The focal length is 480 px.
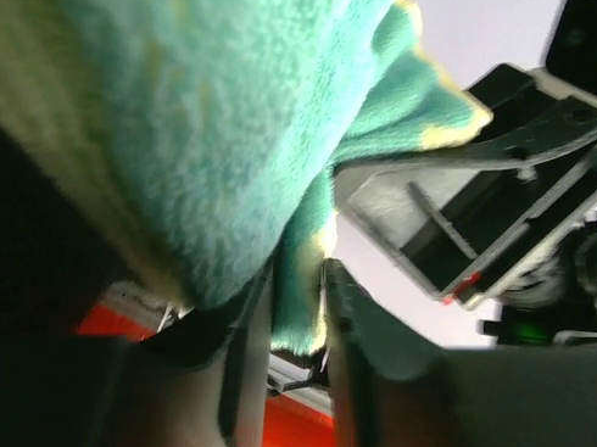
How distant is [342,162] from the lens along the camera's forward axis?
0.151 meters

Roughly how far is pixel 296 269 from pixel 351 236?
0.685 meters

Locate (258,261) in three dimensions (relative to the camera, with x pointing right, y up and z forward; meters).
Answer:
(-0.010, -0.009, 0.116)

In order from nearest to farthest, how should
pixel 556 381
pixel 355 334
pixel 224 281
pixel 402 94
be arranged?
1. pixel 556 381
2. pixel 355 334
3. pixel 224 281
4. pixel 402 94

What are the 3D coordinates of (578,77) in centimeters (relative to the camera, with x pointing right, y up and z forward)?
(13.4, 7.0, 22.2)

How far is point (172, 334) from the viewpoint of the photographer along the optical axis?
0.083 metres

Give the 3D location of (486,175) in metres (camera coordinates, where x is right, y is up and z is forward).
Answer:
(0.076, 0.019, 0.190)

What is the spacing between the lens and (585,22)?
21.1cm

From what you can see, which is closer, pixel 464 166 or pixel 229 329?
pixel 229 329

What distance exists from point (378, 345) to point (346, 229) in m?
0.733

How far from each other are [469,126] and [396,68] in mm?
35

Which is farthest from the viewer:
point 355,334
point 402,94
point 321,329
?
point 402,94

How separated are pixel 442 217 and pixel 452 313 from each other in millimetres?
675

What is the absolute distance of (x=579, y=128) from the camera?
0.182 m

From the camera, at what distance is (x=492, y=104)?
203 mm

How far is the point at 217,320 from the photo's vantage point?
9.0 cm

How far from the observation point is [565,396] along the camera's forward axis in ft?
0.107

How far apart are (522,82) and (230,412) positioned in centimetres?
20.2

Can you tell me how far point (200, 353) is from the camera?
0.071 metres

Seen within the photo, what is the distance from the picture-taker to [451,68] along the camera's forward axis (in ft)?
2.338

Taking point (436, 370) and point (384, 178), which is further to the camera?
point (384, 178)

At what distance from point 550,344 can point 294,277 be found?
0.744 feet

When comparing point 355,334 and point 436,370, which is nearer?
point 436,370
